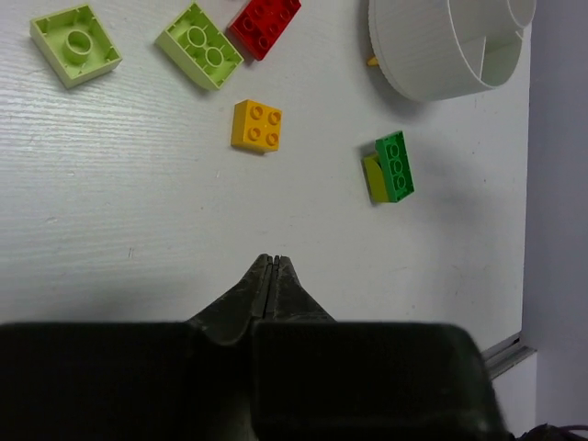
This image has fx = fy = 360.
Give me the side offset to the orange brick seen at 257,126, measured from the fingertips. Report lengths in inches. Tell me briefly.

0.7 inches to the left, roughly.

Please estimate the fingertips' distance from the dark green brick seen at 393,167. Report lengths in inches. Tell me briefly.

Around 9.3 inches to the dark green brick seen at 393,167.

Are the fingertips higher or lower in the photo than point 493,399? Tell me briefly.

In the photo, the fingertips appear higher than point 493,399.

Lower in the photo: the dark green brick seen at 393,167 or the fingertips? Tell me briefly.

In the photo, the fingertips appear lower than the dark green brick seen at 393,167.

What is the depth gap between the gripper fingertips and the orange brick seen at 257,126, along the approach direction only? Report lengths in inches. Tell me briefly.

About 5.6 inches along the axis.

